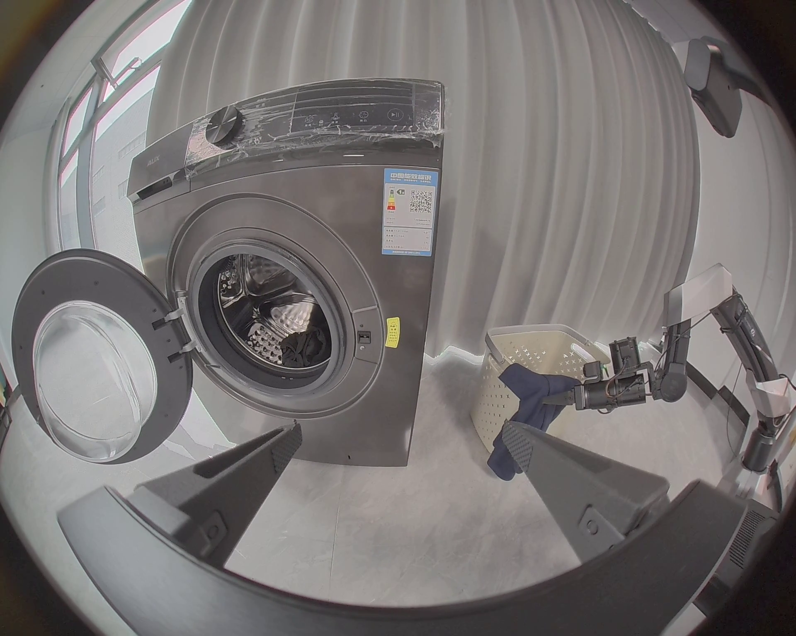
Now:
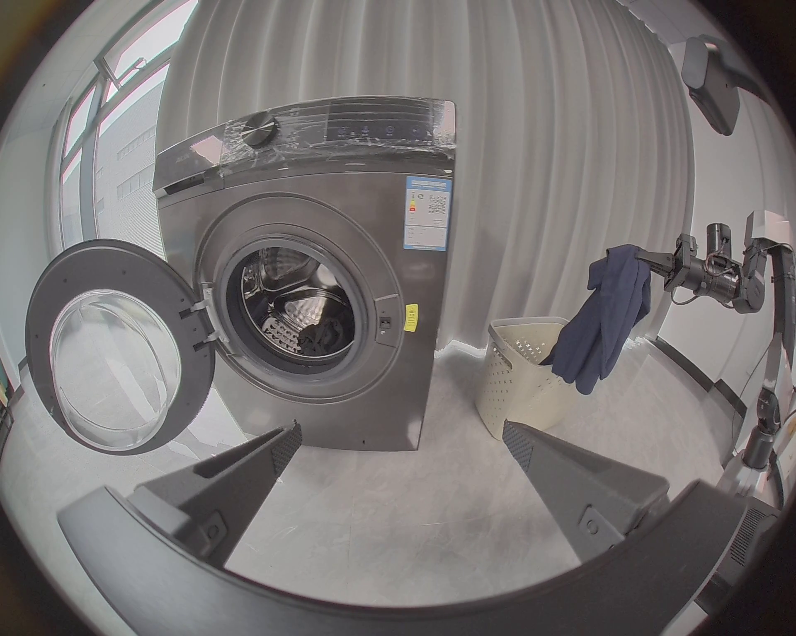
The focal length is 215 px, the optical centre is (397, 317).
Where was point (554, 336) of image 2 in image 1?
[556, 344]
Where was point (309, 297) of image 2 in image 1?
[297, 302]
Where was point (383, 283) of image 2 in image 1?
[360, 294]
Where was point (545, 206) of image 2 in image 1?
[548, 206]
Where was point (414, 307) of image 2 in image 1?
[396, 321]
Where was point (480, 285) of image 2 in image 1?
[478, 289]
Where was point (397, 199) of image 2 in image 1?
[373, 196]
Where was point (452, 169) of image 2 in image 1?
[438, 159]
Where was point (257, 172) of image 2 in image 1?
[222, 171]
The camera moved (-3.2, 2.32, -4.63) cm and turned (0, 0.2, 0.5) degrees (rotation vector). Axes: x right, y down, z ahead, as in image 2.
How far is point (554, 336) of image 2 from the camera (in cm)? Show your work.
Match in image 1: (556, 344)
Lens distortion: too large to triangulate
Estimated depth ≈ 74.0 cm
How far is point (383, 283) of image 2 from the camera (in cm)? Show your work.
Match in image 1: (360, 294)
Lens distortion: small
Without the rotation = (360, 294) rotated by (0, -0.2, -0.5) degrees = (359, 294)
Parallax in x = 359 - 383 = -24 px
Pixels from centre = 359 - 397 = -38 px
Depth = (focal length × move right - pixels from centre × move ahead) / parallax = (215 × (-3.2) - (-38) × (-4.63)) / (-24) = (-688 - 175.94) / (-24) = -863.94 / (-24) = 36.0 cm
